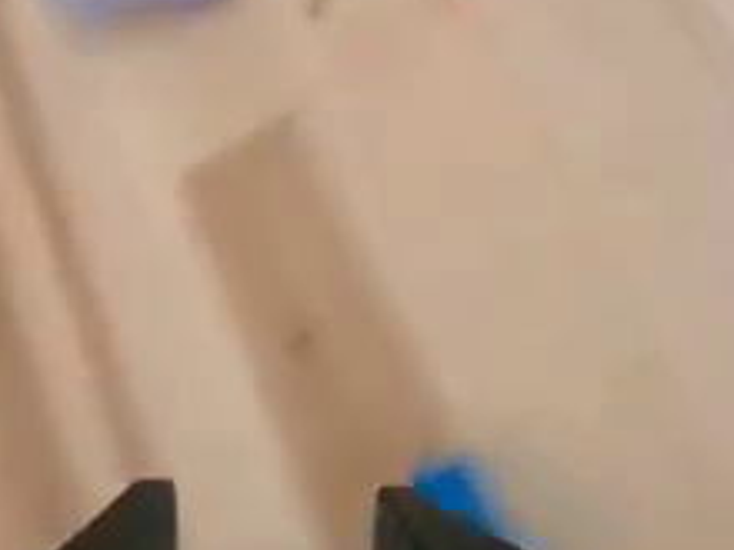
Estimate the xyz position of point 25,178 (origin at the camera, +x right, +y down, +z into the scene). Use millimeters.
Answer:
(-103, -29, 316)

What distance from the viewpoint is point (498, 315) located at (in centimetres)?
26.9

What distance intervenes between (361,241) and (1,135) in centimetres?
12.1

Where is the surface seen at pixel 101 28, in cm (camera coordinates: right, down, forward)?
(-7.9, -7.3, 31.8)

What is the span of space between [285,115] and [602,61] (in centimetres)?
8.0

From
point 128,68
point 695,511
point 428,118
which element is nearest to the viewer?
point 695,511

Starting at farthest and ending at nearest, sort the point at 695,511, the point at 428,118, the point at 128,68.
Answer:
1. the point at 128,68
2. the point at 428,118
3. the point at 695,511

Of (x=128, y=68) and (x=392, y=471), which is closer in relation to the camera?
(x=392, y=471)

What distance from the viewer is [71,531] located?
289 mm

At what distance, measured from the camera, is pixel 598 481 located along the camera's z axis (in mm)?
255

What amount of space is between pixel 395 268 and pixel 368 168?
0.090 ft

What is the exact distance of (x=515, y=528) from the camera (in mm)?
258

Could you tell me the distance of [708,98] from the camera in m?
0.265

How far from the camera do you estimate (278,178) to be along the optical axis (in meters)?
0.292

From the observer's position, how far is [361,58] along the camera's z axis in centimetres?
29.2

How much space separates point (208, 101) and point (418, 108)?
0.059 meters

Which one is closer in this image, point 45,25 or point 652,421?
point 652,421

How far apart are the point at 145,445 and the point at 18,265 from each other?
69 mm

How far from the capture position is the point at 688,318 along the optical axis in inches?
10.12

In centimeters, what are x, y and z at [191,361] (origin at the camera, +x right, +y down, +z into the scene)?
(-4.8, 2.3, 28.9)

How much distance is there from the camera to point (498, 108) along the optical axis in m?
0.279

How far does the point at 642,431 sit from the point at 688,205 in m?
0.052
